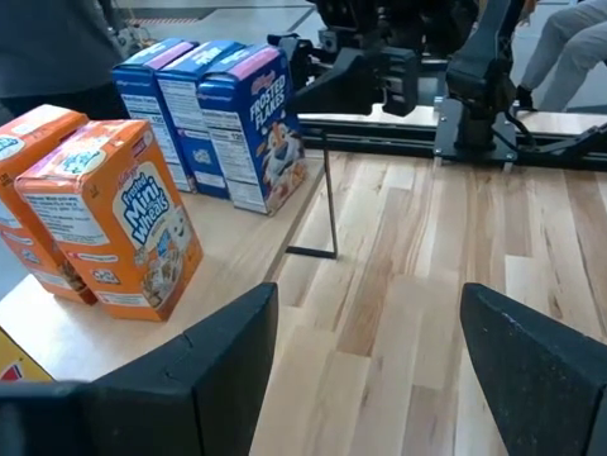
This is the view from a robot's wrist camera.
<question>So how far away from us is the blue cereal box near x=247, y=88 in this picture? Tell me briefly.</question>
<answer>298 millimeters, roughly.</answer>
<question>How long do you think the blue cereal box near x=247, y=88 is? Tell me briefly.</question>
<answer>I'd say 133 millimeters.</answer>
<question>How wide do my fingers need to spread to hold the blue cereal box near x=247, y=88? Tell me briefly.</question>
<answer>Around 77 millimeters, I'd say.</answer>
